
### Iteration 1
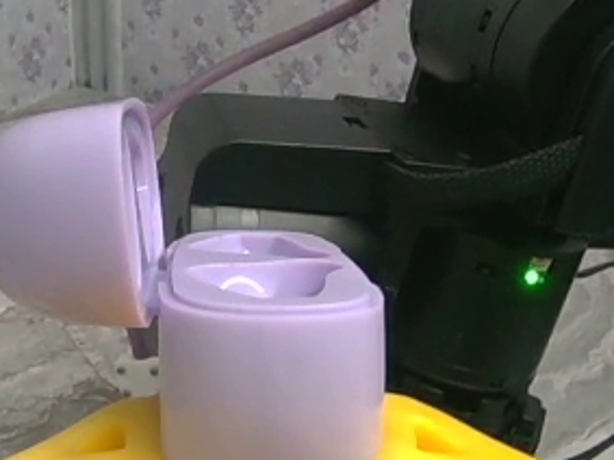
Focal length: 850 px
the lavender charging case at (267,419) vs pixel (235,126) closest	The lavender charging case at (267,419).

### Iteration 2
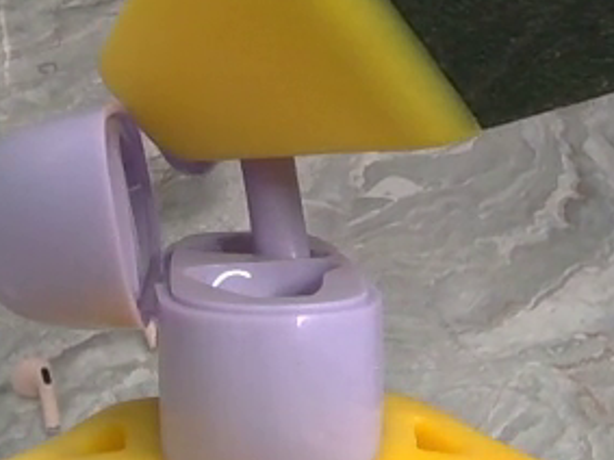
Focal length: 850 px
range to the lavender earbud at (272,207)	0.090 m.

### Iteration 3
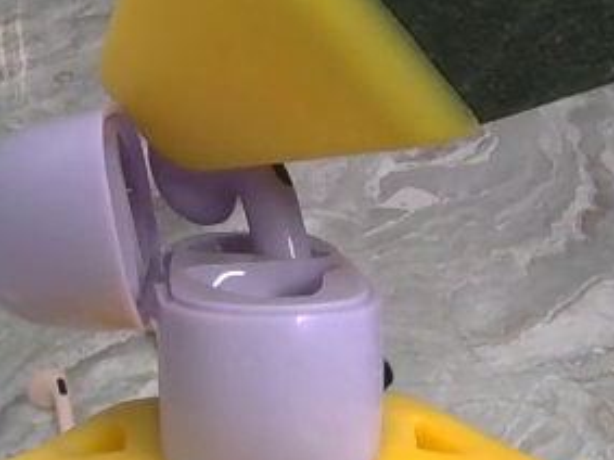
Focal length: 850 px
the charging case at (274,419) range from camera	0.070 m.
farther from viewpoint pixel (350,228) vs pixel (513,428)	Pixel (350,228).
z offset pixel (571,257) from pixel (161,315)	0.399 m.
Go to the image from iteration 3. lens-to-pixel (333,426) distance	0.072 m.
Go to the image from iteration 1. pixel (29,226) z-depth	0.073 m.

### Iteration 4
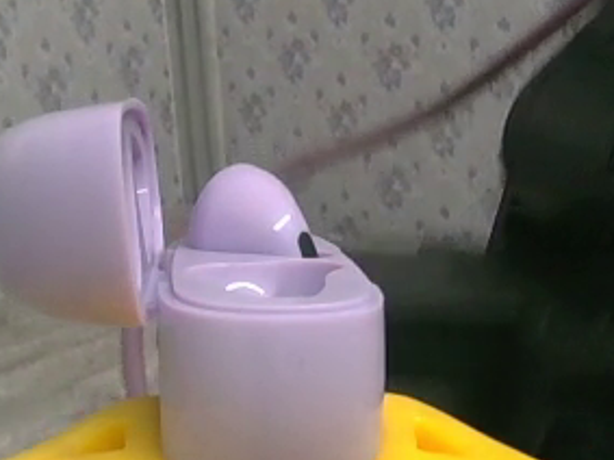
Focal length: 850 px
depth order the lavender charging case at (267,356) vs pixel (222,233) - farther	Pixel (222,233).
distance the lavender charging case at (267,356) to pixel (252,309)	0.004 m.
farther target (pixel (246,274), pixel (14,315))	Pixel (14,315).
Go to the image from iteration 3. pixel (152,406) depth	0.086 m.

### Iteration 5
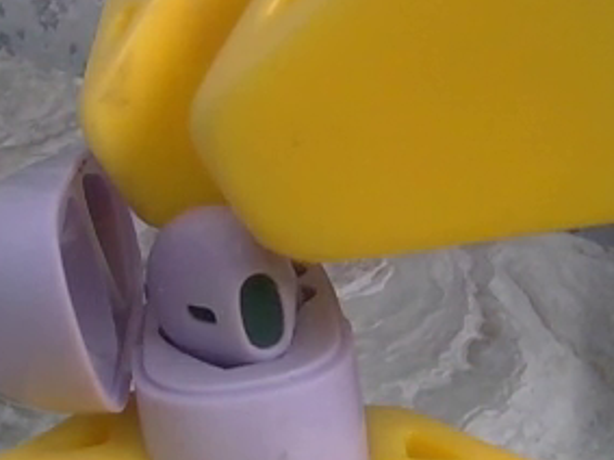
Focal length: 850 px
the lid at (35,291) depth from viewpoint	0.067 m.
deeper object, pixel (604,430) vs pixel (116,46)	Pixel (604,430).
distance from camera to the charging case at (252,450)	0.069 m.
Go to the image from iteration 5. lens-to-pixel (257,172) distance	0.062 m.
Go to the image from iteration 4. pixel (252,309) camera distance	0.069 m.
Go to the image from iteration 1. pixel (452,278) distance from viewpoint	0.242 m.
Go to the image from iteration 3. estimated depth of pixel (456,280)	0.440 m.
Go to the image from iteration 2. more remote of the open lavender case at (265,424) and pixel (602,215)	Pixel (602,215).
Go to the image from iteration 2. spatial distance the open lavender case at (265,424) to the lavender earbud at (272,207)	0.027 m.
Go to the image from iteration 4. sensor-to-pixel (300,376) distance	0.069 m.
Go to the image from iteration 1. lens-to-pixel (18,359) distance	0.497 m.
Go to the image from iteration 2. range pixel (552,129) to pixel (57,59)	0.331 m.
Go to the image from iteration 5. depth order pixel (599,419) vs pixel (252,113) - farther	Pixel (599,419).
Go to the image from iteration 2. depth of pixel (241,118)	0.085 m.
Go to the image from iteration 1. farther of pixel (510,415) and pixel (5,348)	Pixel (5,348).
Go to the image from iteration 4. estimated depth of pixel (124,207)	0.071 m.
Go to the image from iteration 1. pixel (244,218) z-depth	0.218 m.
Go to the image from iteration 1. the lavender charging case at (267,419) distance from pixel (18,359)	0.462 m.
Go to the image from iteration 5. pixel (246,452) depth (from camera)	0.069 m.
